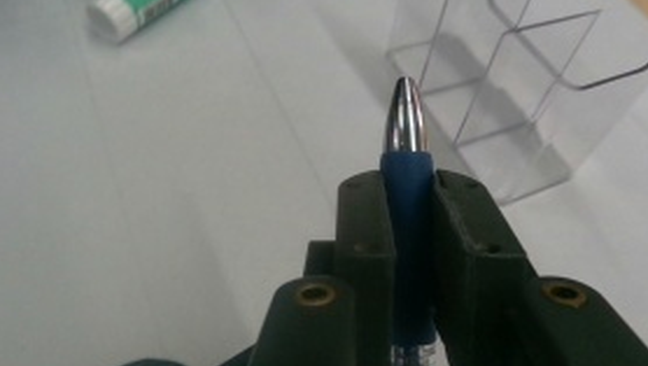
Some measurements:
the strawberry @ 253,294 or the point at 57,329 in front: Not in frame.
the point at 364,129 depth from viewpoint: 283 mm.
pixel of the blue pen: 406,157
